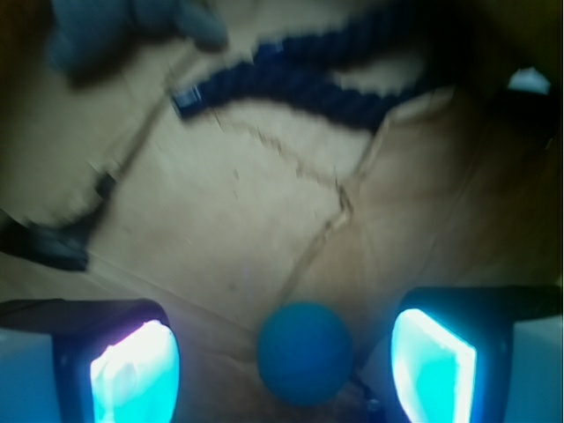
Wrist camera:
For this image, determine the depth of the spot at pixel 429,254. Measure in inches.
About 5.6 inches.
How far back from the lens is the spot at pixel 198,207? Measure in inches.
About 5.8 inches.
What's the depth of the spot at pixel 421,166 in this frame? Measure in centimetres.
About 13.8 centimetres.
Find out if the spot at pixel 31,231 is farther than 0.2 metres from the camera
No.
